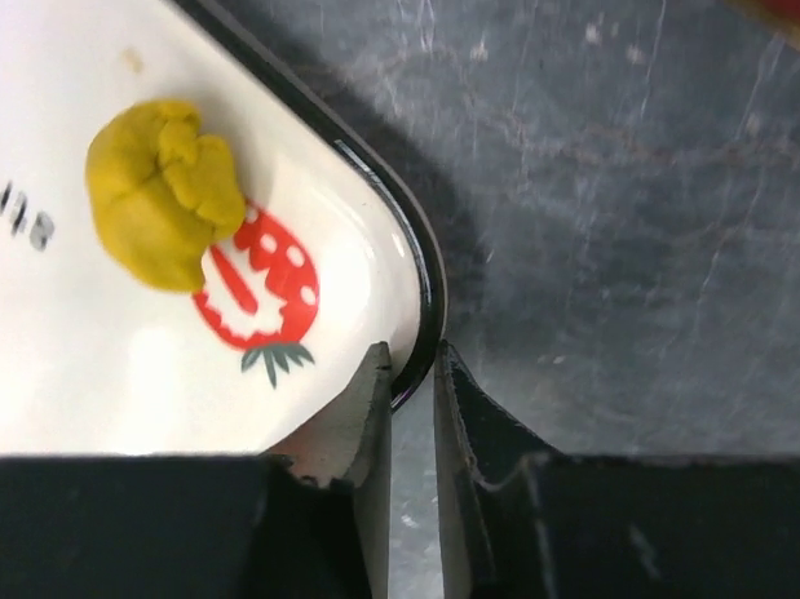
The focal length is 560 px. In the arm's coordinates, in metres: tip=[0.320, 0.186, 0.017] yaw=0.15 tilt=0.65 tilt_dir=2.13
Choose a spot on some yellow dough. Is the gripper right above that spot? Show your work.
Yellow dough: pixel (167, 199)
Where the gripper would land: (429, 339)
Gap right in the picture ≈ -0.061 m
Gap up in the picture ≈ 0.042 m
Picture right, in the arm's axes = (cos(yaw), sin(yaw)) = (cos(0.15), sin(0.15)) = (0.989, 0.149)
Picture up, in the arm's axes = (-sin(yaw), cos(yaw)) = (-0.149, 0.989)
Move = gap right × picture right + gap up × picture up = -0.061 × (0.989, 0.149) + 0.042 × (-0.149, 0.989) = (-0.067, 0.032) m
Target = tip + move = (0.320, 0.186) + (-0.067, 0.032) = (0.253, 0.218) m
Distance to move = √((-0.067)² + 0.032²) = 0.074 m
Lined up (within 0.02 m)? 0.074 ≥ 0.02, so no
